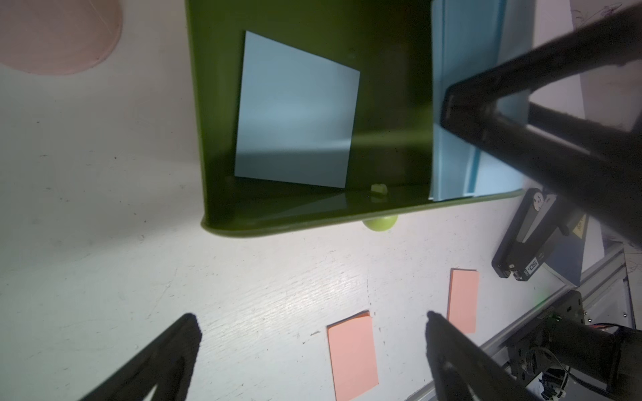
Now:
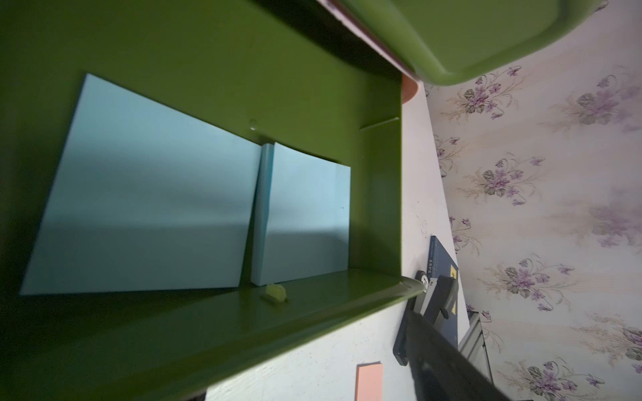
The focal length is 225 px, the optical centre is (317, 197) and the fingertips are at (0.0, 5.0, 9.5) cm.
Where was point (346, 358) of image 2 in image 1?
[440, 260]
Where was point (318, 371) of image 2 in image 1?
[413, 266]
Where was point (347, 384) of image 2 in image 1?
[441, 281]
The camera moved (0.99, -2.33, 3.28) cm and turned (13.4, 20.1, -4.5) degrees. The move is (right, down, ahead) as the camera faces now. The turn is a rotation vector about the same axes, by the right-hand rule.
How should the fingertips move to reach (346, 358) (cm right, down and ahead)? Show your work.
Same point in image 1: (440, 260)
Lens distortion: small, but non-square pixels can throw off triangulation
Depth by eye ~ 26.2 cm
Right of the camera ~ 3.5 cm
Down from the camera ~ 17.5 cm
Offset = (right, down, depth) - fingertips = (3.5, 17.5, 26.2) - (0.0, 5.0, 9.5) = (3.5, 12.5, 16.7) cm
Between the fingers? no
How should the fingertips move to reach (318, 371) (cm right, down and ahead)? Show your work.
Same point in image 1: (413, 266)
Lens distortion: small, but non-square pixels can throw off triangulation
Depth by eye ~ 23.2 cm
Right of the camera ~ 0.1 cm
Down from the camera ~ 16.8 cm
Offset = (right, down, depth) - fingertips = (0.1, 16.8, 23.2) - (0.0, 5.0, 9.5) = (0.1, 11.8, 13.7) cm
Between the fingers? no
